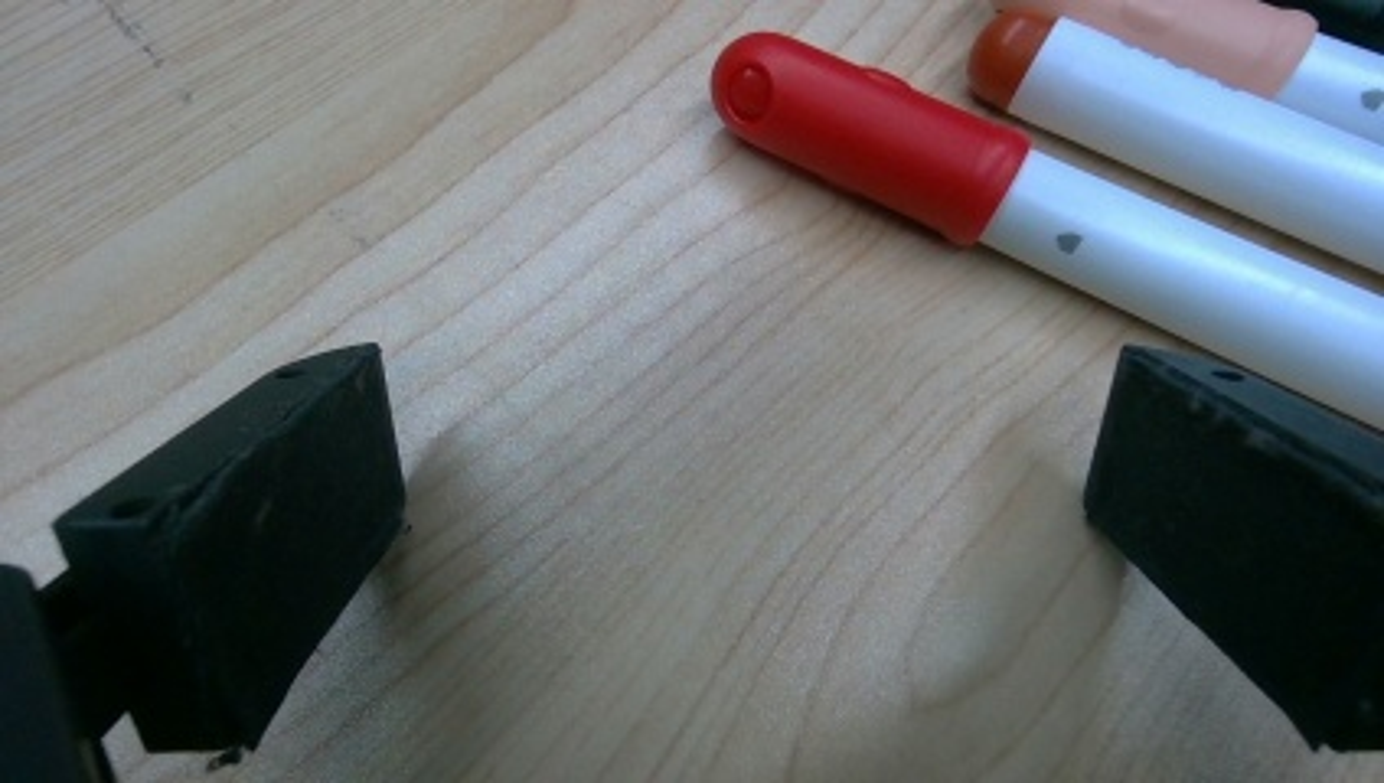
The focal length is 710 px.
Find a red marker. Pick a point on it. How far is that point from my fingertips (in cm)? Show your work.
Where the fingertips would meet: pixel (755, 404), depth ≈ 11.2 cm
Red marker: pixel (833, 115), depth ≈ 10.2 cm
Forward = object depth - fingertip depth = 10.2 - 11.2 = -1.0 cm
Right of the fingertips ≈ 1.1 cm
Down from the fingertips ≈ -4.2 cm
Straight-line distance = √(forward² + right² + down²) = √((-1.0)² + 1.1² + (-4.2)²) = 4.5 cm
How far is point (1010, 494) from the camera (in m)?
0.10
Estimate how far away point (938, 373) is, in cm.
10.4
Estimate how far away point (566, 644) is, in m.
0.09
